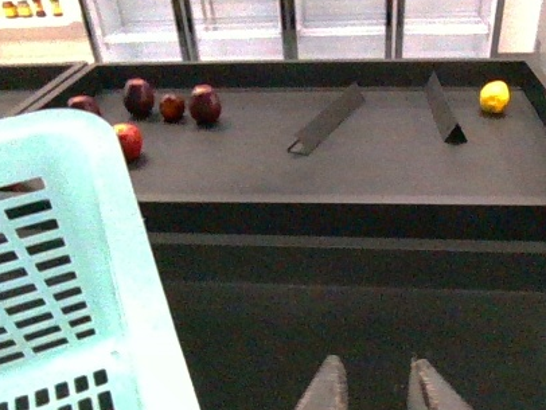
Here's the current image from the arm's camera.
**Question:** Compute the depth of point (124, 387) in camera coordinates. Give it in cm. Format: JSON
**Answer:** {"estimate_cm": 37.8}

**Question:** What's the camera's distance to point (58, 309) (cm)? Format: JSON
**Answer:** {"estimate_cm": 37.2}

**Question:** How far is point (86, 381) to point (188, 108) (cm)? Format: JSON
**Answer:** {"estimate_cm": 98.5}

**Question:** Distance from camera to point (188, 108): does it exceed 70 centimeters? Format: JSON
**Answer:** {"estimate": true}

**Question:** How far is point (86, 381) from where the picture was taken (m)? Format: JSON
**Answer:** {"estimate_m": 0.393}

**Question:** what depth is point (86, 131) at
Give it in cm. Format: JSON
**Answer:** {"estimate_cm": 30.4}

